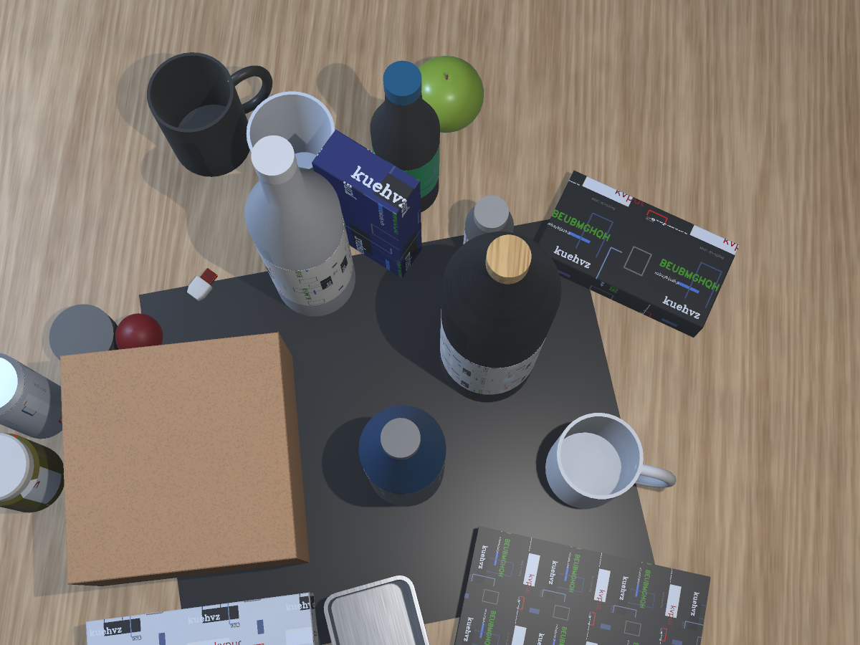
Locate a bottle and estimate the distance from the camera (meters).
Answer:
(496, 314), 0.792 meters

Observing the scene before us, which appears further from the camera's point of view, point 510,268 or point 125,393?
point 125,393

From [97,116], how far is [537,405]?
1.701ft

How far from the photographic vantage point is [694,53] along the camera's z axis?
1.129 m

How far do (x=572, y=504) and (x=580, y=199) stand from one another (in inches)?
11.07

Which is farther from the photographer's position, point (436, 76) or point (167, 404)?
point (436, 76)

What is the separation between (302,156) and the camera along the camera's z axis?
3.602 feet

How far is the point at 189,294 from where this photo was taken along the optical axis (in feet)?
3.502

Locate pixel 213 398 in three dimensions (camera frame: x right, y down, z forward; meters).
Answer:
(-0.181, 0.064, 0.943)

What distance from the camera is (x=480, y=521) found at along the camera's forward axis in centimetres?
101.5

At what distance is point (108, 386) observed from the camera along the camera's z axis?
37.21 inches

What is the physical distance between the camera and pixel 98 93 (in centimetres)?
111.9

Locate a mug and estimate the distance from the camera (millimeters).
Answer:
(197,104), 1103 millimeters

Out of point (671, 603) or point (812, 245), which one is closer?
point (671, 603)

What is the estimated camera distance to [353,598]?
3.267ft

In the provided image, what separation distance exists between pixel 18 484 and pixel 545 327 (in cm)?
45.7

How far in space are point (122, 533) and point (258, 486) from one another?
0.116 metres

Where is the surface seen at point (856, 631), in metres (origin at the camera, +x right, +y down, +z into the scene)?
(0.377, 0.273, 0.992)

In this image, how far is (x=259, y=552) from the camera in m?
0.912
